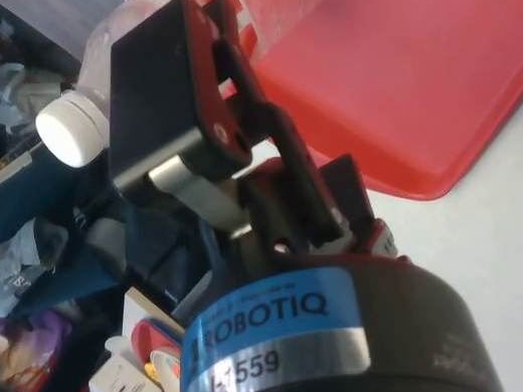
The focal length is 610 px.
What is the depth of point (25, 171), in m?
2.160
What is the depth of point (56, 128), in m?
0.273
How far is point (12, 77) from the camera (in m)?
2.363
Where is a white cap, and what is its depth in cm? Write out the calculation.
Location: (72, 127)
Edges: (49, 104), (99, 154)
Apparent size = √((99 - 49)² + (154 - 104)²) = 71 px
True size ≈ 3.1 cm
Distance = focal length × true size / apparent size = 610 × 3.1 / 71 = 26.6 cm
